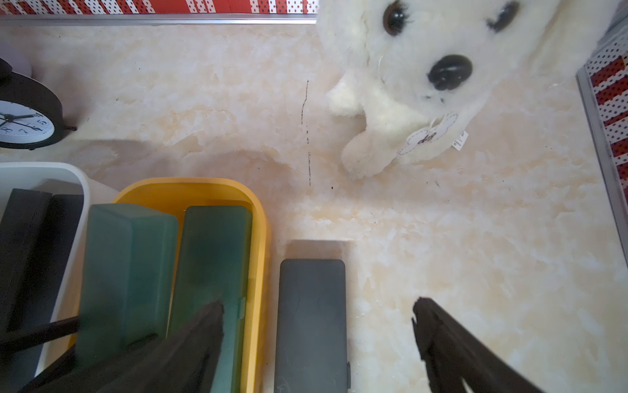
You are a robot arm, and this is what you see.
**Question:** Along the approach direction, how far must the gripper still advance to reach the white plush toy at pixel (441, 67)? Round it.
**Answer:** Approx. 6 centimetres.

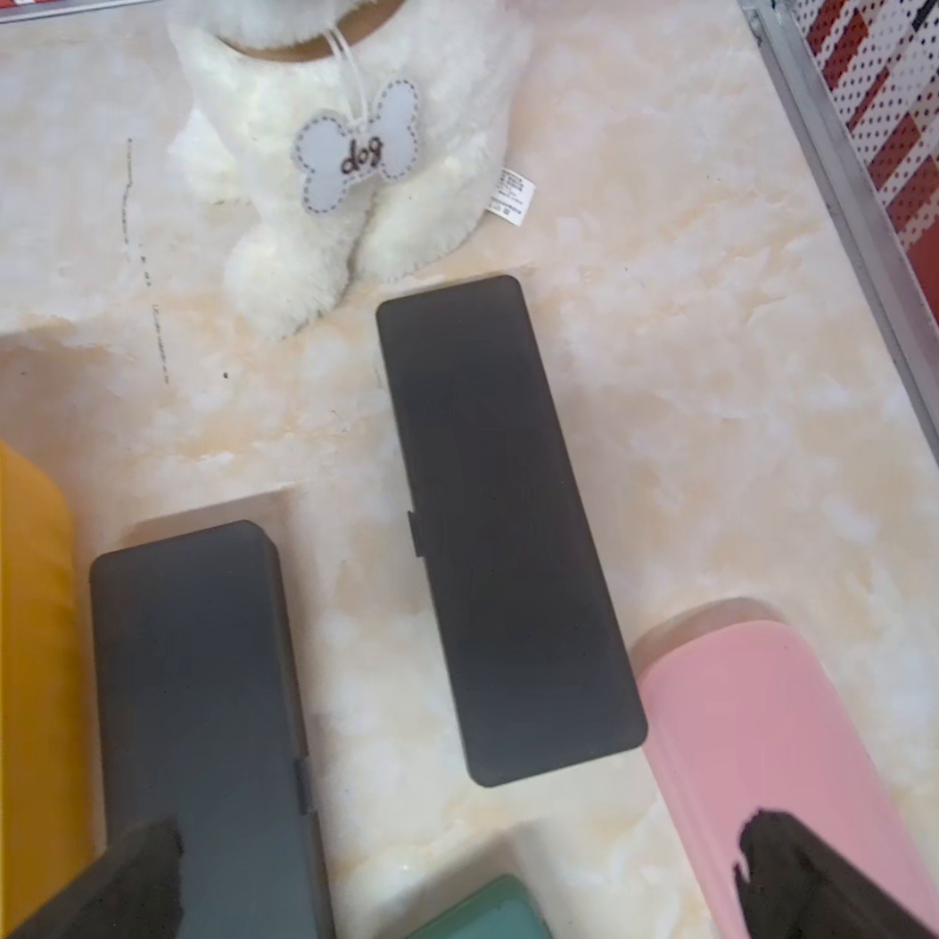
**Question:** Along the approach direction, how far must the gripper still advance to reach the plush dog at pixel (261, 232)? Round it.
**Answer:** Approx. 23 centimetres.

